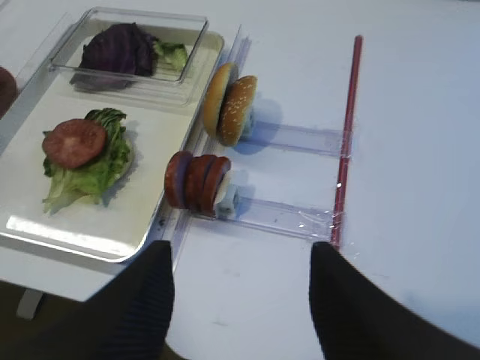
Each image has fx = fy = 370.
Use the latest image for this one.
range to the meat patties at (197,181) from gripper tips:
10 inches.
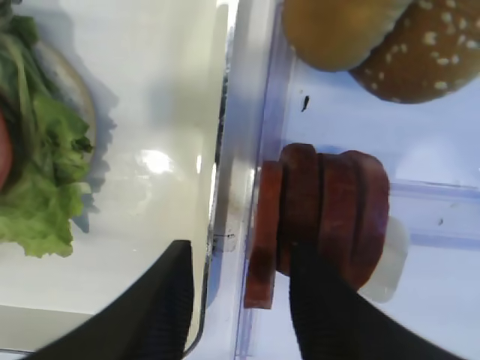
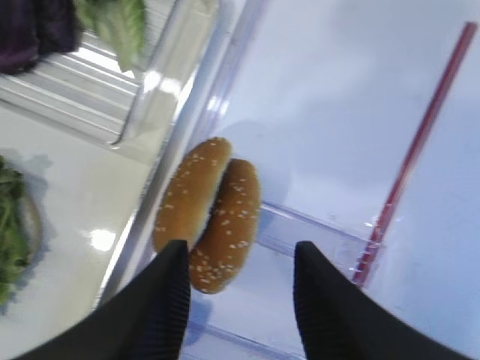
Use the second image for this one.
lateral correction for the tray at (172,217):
Left.
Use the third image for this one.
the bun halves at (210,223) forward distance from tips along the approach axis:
4 inches.
